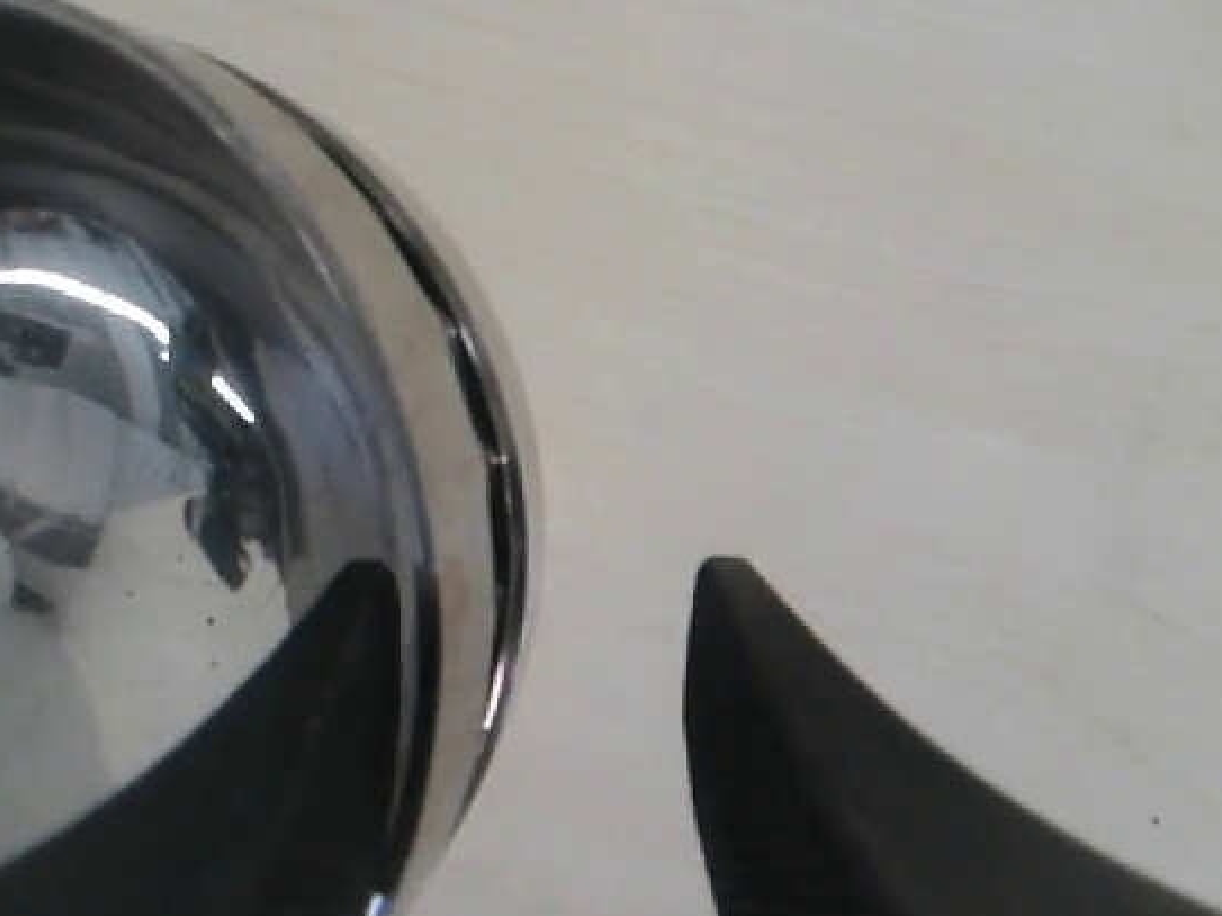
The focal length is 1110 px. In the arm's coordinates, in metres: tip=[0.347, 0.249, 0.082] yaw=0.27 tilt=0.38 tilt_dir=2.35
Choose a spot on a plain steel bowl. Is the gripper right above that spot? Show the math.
Plain steel bowl: pixel (50, 516)
Where the gripper would land: (620, 521)
Offset right in the image ≈ -0.076 m
Offset up in the image ≈ 0.006 m
Image right, in the arm's axes = (cos(yaw), sin(yaw)) = (cos(0.27), sin(0.27)) = (0.964, 0.267)
Image up, in the arm's axes = (-sin(yaw), cos(yaw)) = (-0.267, 0.964)
Move = offset right · image right + offset up · image up = -0.076 · (0.964, 0.267) + 0.006 · (-0.267, 0.964) = (-0.075, -0.015) m
Target = tip + move = (0.347, 0.249) + (-0.075, -0.015) = (0.272, 0.234) m
Length of the move = √((-0.075)² + (-0.015)²) = 0.076 m
Lined up (within 0.02 m)? 0.076 ≥ 0.02, so no
